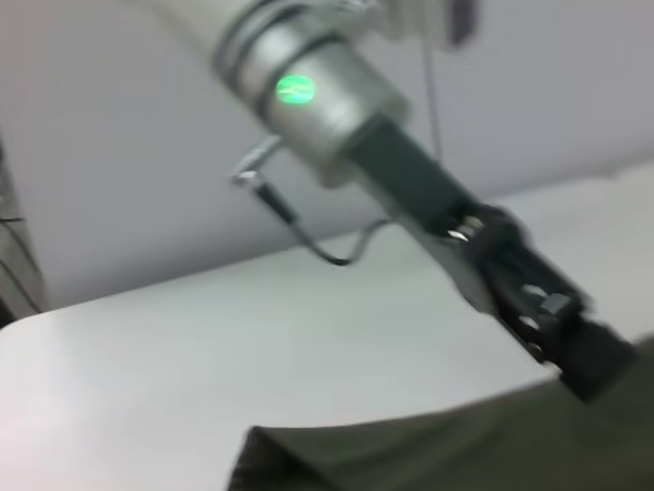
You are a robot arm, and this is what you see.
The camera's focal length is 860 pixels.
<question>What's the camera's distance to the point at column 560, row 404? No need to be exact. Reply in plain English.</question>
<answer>Around 50 cm.</answer>
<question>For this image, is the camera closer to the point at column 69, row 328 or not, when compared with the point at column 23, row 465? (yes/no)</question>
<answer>no</answer>
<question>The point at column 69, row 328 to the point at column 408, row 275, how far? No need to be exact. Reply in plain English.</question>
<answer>Approximately 30 cm.</answer>
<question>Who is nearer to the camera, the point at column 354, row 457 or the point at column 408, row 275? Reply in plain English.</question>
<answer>That would be the point at column 354, row 457.</answer>
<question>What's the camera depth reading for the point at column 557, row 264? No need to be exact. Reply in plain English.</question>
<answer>Estimated at 69 cm.</answer>
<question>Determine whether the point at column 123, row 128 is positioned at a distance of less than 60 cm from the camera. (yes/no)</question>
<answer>no</answer>
